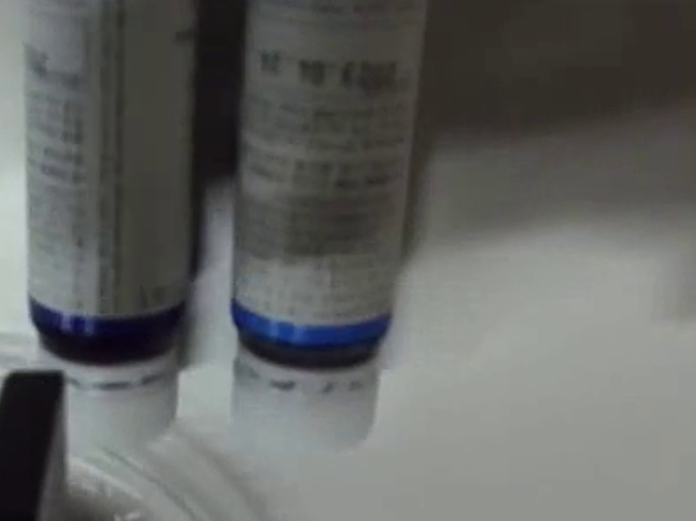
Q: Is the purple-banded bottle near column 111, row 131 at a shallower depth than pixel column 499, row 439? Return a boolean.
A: true
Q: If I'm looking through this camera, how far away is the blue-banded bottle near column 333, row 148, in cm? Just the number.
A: 17.4
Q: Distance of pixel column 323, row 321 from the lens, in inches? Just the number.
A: 7.3
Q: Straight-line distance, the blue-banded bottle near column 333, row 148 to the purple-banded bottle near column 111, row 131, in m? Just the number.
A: 0.030
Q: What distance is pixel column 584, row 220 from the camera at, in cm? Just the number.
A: 20.2
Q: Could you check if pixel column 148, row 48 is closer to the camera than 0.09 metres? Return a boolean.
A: false
